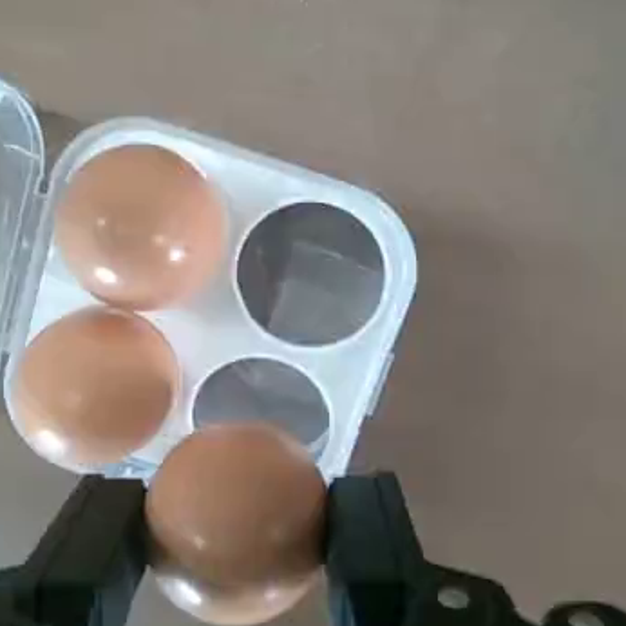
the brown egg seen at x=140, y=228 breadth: 4.2 centimetres
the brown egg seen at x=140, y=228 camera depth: 16.7 centimetres
